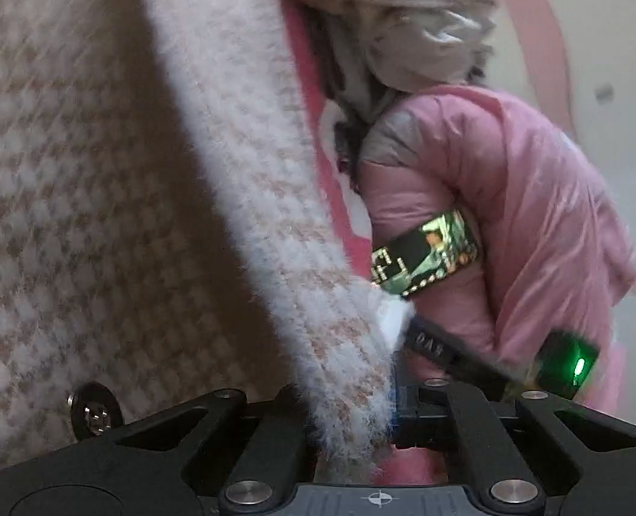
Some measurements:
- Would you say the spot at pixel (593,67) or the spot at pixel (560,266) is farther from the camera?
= spot at pixel (593,67)
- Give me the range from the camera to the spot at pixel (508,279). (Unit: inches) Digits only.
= 20.7
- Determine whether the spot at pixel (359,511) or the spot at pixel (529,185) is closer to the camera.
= spot at pixel (359,511)
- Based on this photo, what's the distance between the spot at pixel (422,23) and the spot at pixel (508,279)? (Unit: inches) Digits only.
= 13.9
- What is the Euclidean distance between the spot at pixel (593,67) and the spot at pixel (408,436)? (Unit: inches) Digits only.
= 66.8
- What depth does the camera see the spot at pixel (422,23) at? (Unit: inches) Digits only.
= 20.2
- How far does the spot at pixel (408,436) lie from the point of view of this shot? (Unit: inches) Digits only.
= 4.1
